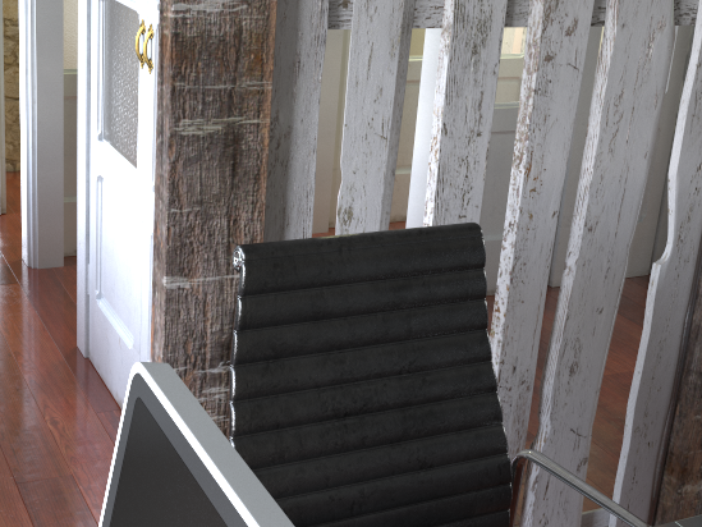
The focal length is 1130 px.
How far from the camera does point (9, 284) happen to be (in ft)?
13.2

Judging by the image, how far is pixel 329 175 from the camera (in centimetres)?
475

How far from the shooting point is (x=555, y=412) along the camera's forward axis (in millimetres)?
2500

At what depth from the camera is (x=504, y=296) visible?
232 centimetres

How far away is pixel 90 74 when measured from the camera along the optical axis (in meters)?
3.22

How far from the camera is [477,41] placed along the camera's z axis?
2.07 metres

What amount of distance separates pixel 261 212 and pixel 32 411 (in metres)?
1.55

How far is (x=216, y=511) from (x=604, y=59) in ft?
5.70

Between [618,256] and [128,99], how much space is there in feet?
4.39

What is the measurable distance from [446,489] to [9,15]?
3952 mm

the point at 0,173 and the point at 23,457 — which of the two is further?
the point at 0,173

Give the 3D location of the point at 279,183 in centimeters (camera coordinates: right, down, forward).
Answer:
(-13, -14, 198)

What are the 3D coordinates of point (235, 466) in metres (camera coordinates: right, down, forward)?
(-0.07, 0.12, 0.70)

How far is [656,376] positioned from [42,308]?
2.15 m

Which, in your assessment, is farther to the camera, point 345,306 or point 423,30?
point 423,30

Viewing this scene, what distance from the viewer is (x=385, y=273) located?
173cm

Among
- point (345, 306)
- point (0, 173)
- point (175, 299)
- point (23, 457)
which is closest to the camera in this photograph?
point (345, 306)

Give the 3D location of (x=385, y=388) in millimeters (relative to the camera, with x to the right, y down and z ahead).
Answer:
(52, 192, 1763)

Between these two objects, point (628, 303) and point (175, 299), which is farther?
point (628, 303)

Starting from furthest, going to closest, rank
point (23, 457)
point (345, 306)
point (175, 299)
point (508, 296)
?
1. point (23, 457)
2. point (508, 296)
3. point (175, 299)
4. point (345, 306)

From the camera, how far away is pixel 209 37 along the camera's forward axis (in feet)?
5.83

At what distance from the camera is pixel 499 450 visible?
1861mm

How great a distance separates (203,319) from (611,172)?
0.92 metres
